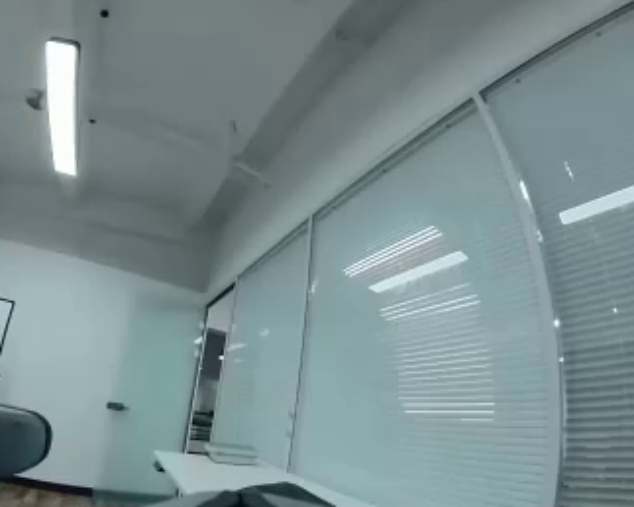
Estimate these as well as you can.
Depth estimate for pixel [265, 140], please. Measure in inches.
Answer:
Roughly 113.4 in.
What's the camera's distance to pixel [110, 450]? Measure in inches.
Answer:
Roughly 78.8 in.
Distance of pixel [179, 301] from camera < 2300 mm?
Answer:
No.
